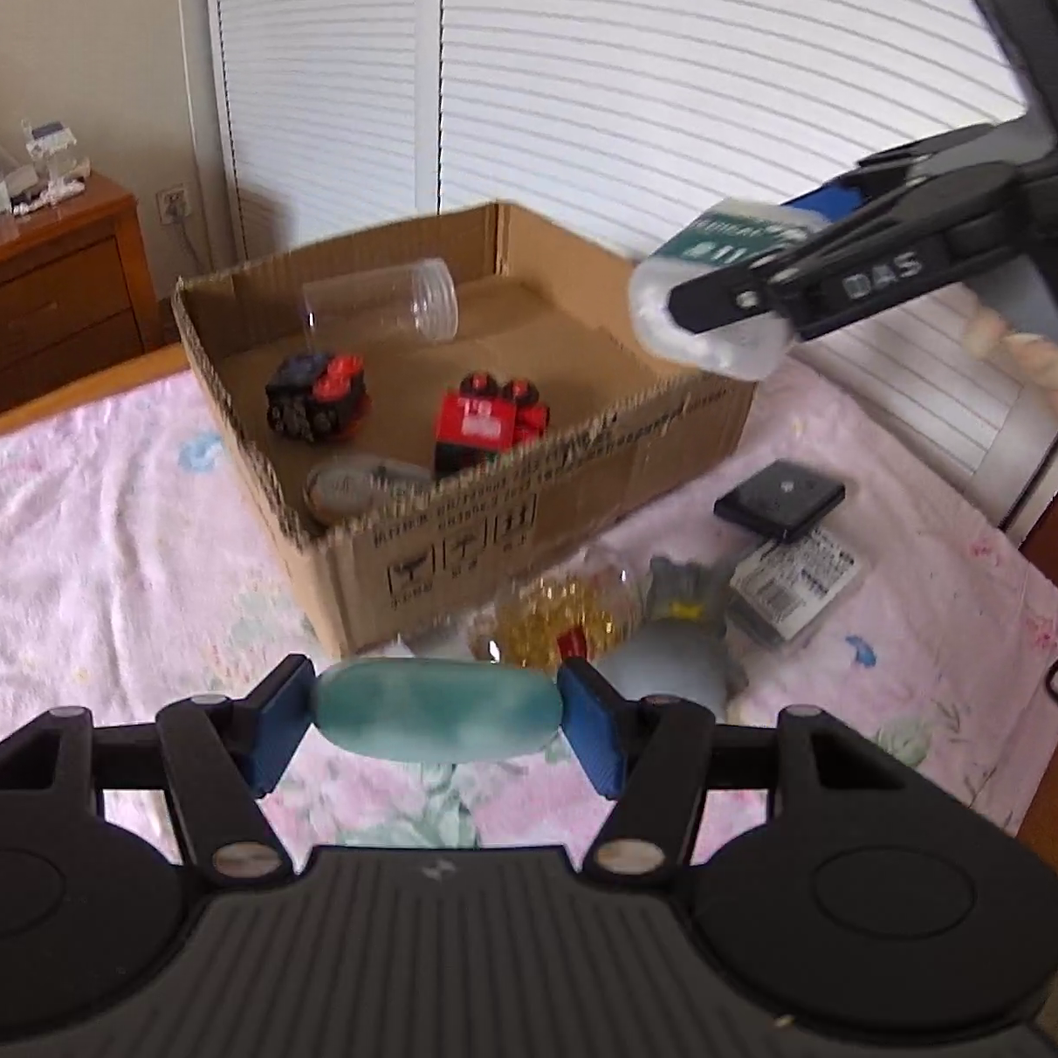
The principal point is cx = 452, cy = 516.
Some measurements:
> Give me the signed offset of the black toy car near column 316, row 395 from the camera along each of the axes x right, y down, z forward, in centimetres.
[-6.0, -6.0, 31.8]
